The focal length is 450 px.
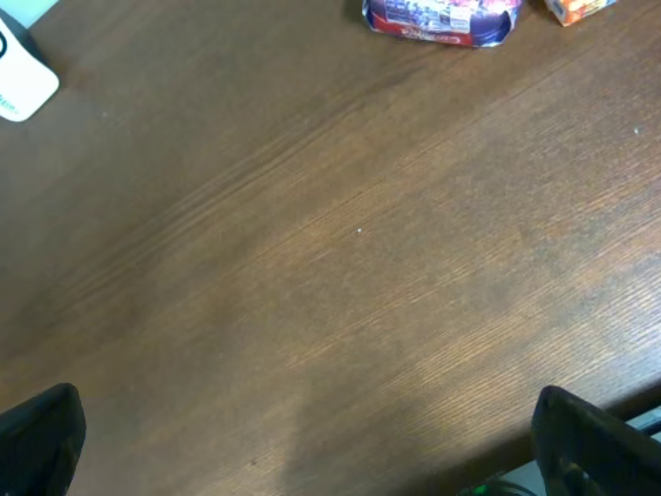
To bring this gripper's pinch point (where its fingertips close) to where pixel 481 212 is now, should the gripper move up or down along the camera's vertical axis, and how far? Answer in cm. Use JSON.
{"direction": "up", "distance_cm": 6.4}

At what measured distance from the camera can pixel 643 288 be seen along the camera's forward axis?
0.33 m

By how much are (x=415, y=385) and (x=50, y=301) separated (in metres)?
0.42

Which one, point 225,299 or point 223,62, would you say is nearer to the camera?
point 225,299

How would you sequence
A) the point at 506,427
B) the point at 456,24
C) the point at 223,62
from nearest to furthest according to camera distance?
the point at 506,427, the point at 456,24, the point at 223,62

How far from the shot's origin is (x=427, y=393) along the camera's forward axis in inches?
14.28

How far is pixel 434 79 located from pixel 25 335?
0.53 meters

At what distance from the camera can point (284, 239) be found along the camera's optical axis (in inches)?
16.69

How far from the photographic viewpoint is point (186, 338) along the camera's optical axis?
0.43 meters

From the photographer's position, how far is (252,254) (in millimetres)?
431

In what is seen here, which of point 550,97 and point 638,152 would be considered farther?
point 550,97

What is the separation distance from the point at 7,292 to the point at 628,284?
2.099 ft

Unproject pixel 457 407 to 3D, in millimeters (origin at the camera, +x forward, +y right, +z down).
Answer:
(354, 99, 124)

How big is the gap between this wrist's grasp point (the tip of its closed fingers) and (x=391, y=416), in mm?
296

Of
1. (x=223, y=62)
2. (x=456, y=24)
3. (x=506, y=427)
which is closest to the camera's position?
(x=506, y=427)

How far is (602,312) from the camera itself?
13.34 inches

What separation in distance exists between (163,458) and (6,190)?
1.334 feet

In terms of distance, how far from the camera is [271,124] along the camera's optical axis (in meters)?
0.45

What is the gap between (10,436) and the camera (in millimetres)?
71

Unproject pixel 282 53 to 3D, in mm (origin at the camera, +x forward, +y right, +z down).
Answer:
(467, -50, -205)

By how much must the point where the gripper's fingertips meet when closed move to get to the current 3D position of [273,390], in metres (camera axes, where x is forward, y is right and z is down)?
(0.304, -0.046, 0.093)

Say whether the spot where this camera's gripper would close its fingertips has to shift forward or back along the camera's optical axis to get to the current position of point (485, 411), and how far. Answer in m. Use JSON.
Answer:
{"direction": "forward", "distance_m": 0.254}

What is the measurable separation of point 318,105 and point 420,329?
0.24m

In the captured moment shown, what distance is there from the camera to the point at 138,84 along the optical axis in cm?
52.0

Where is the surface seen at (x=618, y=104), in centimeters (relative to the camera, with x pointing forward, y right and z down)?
(36.3, 22.7, -11.4)

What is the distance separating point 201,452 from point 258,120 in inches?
12.96

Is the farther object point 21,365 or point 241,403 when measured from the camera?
point 21,365
